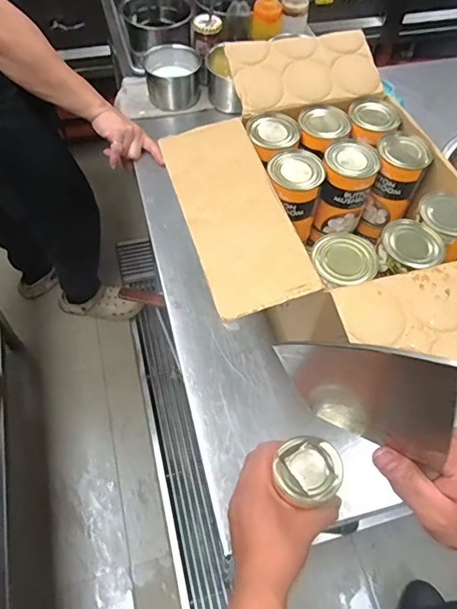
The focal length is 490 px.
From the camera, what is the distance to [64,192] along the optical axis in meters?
1.30

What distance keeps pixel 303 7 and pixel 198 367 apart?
780 mm

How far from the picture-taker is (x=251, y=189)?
58.0cm

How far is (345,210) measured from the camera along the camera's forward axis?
65.6cm

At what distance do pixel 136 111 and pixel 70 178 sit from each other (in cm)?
35.0

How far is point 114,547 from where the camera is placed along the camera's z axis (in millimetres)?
1317

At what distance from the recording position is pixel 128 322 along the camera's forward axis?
5.420ft

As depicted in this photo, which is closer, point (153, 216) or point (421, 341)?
point (421, 341)

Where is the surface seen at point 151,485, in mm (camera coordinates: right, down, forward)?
(-217, 510, 1394)

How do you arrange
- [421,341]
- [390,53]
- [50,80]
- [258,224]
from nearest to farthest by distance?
[421,341]
[258,224]
[50,80]
[390,53]

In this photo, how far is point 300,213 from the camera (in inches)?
24.49

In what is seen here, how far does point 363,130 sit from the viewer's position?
667mm

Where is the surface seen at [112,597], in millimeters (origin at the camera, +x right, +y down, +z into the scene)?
(-293, 738, 1256)

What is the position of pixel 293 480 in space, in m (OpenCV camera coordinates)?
(0.070, 0.188, 0.526)

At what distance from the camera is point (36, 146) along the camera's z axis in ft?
3.87

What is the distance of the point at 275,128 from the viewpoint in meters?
0.65

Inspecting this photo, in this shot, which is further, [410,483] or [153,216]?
[153,216]

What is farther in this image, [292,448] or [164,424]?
[164,424]

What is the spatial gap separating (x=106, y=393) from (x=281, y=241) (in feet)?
3.81

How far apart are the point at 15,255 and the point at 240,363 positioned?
120.4 cm

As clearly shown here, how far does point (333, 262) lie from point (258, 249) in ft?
0.27

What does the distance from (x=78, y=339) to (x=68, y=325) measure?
61mm

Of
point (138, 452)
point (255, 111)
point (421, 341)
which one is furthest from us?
point (138, 452)
